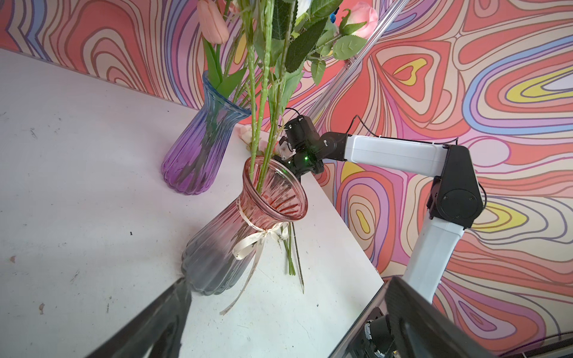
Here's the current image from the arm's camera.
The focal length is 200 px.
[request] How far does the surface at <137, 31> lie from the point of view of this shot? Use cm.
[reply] Looks like 48.6 cm.
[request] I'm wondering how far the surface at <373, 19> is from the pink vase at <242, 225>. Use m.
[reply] Straight line: 0.369 m.
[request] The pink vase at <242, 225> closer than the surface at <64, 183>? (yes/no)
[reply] yes
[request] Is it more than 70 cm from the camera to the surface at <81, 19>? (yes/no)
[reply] no
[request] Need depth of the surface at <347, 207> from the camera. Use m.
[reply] 0.873 m or so.
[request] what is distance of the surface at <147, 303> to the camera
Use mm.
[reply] It's roughly 272 mm from the lens.
